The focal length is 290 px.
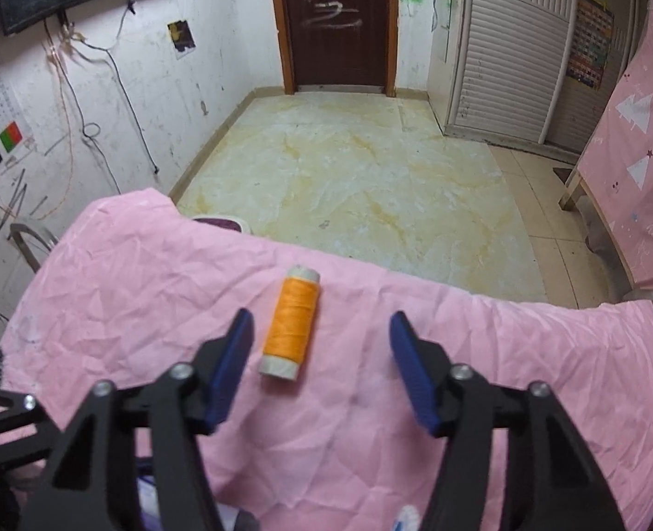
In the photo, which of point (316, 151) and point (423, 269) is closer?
point (423, 269)

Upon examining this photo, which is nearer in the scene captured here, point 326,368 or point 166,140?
point 326,368

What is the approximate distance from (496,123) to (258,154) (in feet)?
5.023

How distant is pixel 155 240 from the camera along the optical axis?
176mm

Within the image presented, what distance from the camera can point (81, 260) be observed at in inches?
6.75

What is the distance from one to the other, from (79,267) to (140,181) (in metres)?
1.122

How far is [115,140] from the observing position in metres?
0.818

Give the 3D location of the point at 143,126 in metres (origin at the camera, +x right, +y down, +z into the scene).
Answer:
(-0.814, -0.608, 0.960)

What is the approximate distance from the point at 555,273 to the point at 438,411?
136.3 centimetres

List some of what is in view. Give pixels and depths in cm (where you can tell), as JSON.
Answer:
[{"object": "orange thread spool", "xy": [290, 323]}, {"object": "cloth", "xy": [131, 281], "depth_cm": 15.9}, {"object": "roller-shutter cabinet", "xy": [501, 59], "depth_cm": 107.2}, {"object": "yellow marbled floor", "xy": [362, 166], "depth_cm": 141.8}, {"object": "dark door", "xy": [339, 22], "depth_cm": 153.2}]

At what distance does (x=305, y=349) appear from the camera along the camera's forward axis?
5.30 inches

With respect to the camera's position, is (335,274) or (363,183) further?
(363,183)

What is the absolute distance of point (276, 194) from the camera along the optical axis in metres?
1.328

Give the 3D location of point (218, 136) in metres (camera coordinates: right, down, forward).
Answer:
(-0.712, -0.844, 1.650)

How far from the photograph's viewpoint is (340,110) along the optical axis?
71.31 inches

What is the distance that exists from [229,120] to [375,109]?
1.050m

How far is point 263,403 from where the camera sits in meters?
0.121

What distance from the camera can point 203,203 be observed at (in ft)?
4.349
